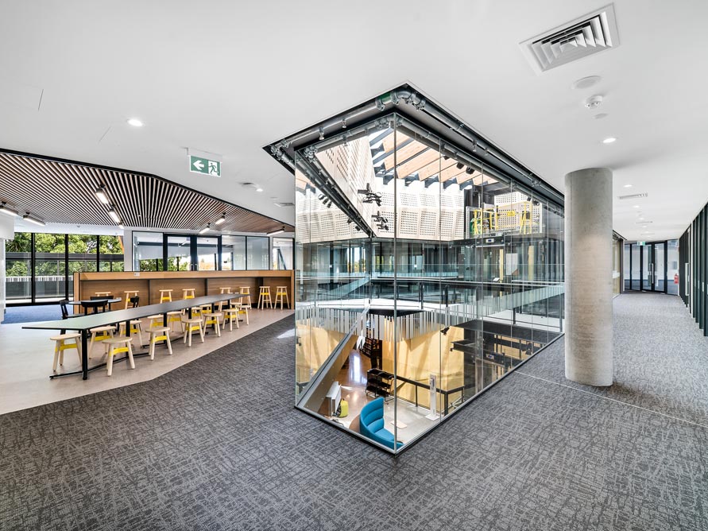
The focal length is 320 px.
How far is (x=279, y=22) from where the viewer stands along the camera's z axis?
1.77 m

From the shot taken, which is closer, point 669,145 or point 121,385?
point 669,145

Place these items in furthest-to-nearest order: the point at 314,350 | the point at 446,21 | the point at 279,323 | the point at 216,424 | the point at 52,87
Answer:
the point at 279,323, the point at 314,350, the point at 216,424, the point at 52,87, the point at 446,21

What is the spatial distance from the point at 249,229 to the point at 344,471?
38.3ft

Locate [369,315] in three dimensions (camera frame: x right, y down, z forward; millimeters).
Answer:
(193, 648, 4047)

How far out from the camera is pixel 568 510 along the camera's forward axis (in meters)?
2.06

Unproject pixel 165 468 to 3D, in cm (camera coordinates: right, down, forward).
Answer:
(-146, 158, 245)

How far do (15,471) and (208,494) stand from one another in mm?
1606

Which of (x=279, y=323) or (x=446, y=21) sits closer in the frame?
(x=446, y=21)

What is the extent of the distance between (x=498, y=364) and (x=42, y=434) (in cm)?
522

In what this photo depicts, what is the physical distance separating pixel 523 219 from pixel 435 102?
3725 mm

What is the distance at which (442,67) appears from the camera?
213 cm

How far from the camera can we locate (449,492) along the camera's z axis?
7.21 ft

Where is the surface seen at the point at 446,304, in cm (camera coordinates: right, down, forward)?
(115, 49, 390)

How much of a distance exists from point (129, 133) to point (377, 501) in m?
4.12

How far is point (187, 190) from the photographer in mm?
6153

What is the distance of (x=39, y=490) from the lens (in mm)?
2216

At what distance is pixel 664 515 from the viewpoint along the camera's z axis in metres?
2.02

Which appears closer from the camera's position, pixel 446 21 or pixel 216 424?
pixel 446 21

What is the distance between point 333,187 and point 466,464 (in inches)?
129

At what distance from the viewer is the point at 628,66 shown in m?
2.07

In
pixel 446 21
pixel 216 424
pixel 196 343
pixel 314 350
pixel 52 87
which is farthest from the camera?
pixel 196 343

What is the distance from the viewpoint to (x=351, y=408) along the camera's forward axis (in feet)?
11.3
